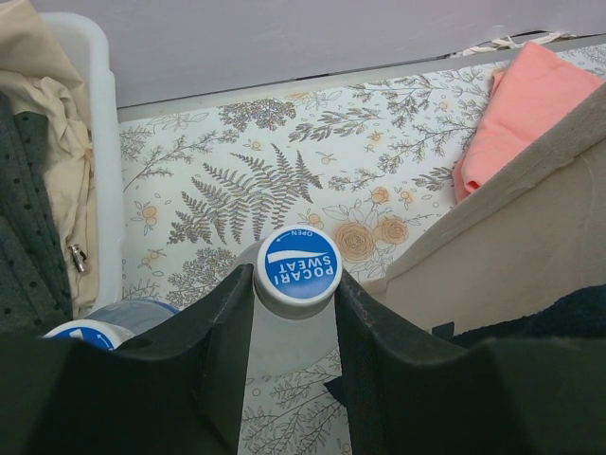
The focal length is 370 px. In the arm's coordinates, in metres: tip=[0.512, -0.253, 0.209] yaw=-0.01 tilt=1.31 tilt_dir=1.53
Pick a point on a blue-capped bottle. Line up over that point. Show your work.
Blue-capped bottle: at (297, 264)
Going straight down, the gripper lands at: (292, 275)
Offset right in the image ≈ -0.001 m
Offset up in the image ≈ -0.004 m
Image right, in the arm's axes = (cos(yaw), sin(yaw)) = (cos(-0.01), sin(-0.01)) = (1.000, -0.010)
Image up, in the arm's axes = (-sin(yaw), cos(yaw)) = (0.010, 1.000)
Move = offset right × image right + offset up × image up = -0.001 × (1.000, -0.010) + (-0.004) × (0.010, 1.000) = (-0.001, -0.004) m
Target = tip + move = (0.512, -0.253) + (-0.001, -0.004) = (0.511, -0.257) m
Length of the move = √((-0.001)² + (-0.004)²) = 0.004 m
Lined up already (within 0.02 m)? 0.004 < 0.02, so yes
